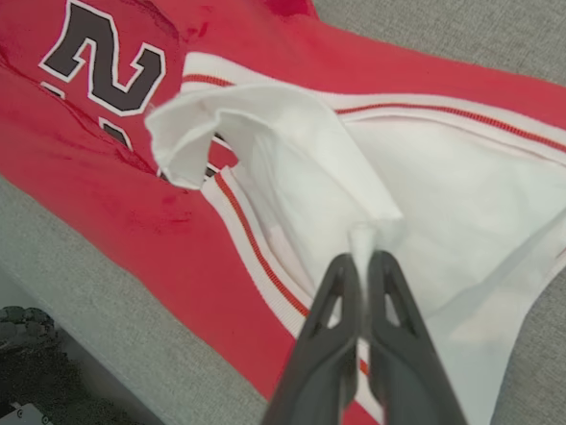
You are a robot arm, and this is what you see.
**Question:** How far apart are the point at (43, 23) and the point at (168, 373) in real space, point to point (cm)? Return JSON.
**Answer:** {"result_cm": 20.3}

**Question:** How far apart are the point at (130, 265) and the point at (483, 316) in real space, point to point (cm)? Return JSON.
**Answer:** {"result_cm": 16.4}

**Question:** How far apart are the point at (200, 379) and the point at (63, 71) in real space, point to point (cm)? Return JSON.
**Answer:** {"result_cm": 17.6}

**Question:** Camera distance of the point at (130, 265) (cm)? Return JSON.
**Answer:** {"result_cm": 24.0}

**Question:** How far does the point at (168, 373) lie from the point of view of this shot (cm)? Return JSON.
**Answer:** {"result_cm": 23.8}

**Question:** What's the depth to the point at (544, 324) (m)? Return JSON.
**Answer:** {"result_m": 0.170}

